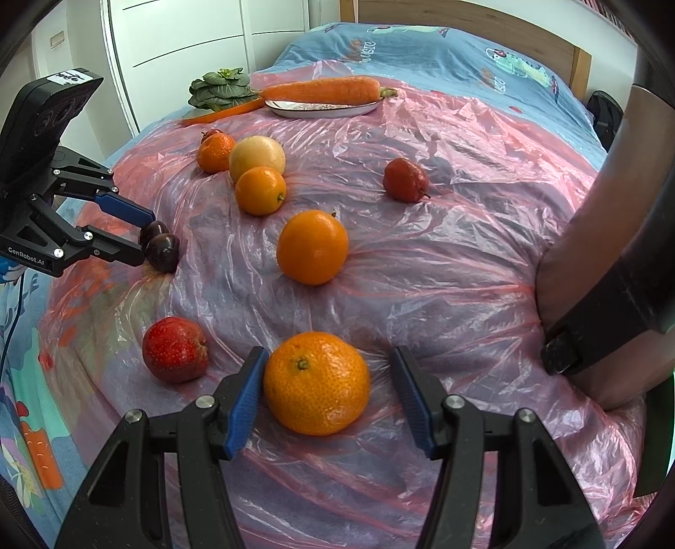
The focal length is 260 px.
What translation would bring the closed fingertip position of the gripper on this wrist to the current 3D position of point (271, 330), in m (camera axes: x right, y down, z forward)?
(-0.030, -0.013, -0.001)

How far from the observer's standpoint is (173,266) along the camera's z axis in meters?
0.16

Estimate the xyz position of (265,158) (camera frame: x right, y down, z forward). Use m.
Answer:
(-0.052, -0.102, 0.190)

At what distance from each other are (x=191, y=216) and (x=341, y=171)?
0.13 metres

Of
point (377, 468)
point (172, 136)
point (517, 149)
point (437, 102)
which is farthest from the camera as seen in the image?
point (437, 102)

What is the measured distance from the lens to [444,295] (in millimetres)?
129

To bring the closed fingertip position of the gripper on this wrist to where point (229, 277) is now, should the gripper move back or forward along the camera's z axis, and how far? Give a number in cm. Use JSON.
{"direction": "forward", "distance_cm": 2.0}

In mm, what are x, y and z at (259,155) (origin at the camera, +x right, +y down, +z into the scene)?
(-58, -105, 189)

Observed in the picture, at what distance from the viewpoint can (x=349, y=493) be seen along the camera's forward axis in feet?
0.26

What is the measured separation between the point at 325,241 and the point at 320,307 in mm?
34

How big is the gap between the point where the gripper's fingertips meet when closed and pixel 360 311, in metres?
0.03

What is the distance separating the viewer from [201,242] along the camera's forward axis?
0.17 metres

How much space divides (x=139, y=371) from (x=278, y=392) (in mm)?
90

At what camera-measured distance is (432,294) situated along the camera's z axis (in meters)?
0.13

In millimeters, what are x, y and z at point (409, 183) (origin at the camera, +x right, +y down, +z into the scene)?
(55, -69, 163)

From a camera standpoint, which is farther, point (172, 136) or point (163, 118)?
point (163, 118)

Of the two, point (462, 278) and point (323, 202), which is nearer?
point (462, 278)

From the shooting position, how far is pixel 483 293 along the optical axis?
5.03 inches

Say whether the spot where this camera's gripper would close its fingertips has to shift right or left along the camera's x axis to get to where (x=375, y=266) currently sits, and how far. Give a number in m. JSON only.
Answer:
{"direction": "right", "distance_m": 0.024}

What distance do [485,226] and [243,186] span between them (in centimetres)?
17.6

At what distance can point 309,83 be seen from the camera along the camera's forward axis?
303 mm

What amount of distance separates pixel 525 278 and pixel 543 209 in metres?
0.09

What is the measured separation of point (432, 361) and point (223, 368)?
0.10 m

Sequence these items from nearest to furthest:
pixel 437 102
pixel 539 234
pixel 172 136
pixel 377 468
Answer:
pixel 377 468
pixel 539 234
pixel 172 136
pixel 437 102

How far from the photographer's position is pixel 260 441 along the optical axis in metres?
0.09

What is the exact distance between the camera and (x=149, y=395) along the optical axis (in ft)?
0.34

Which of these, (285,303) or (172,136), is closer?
(285,303)
